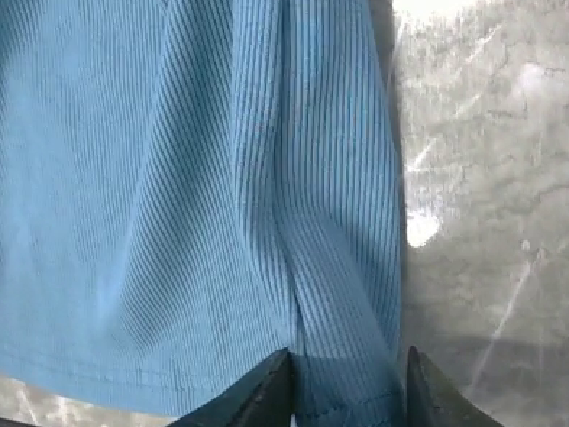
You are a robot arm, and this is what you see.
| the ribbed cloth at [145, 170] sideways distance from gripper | left: 61 mm |
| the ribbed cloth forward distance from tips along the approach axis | 54 mm |
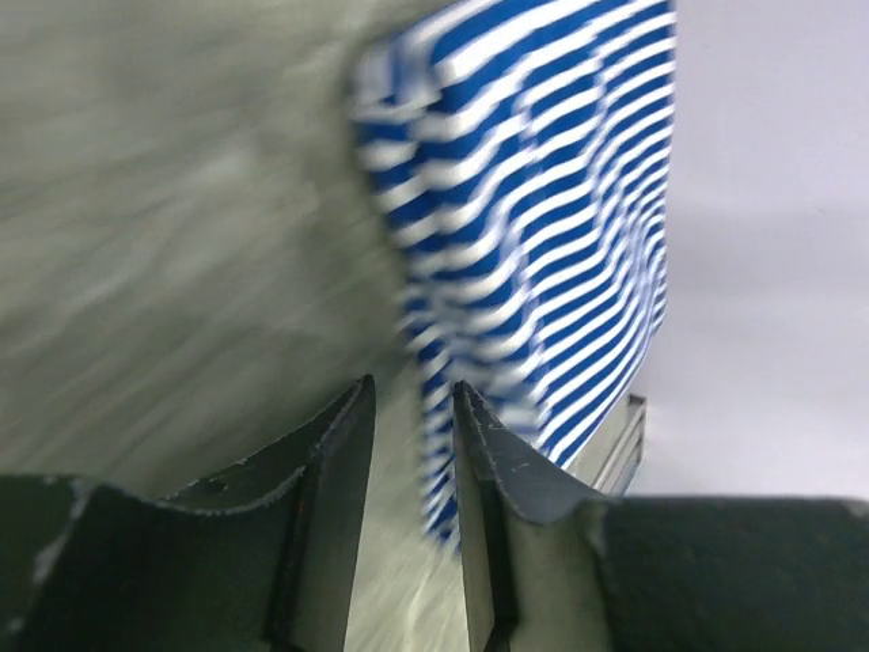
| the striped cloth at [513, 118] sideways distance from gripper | right: 25 mm |
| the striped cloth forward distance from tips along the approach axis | 39 mm |
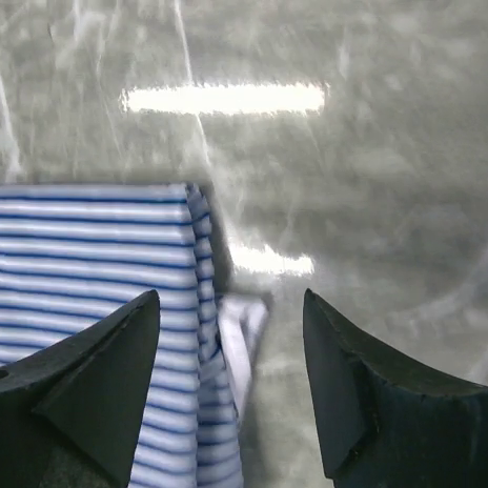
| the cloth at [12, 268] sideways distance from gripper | left: 120 mm |
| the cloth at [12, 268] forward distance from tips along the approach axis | 52 mm |
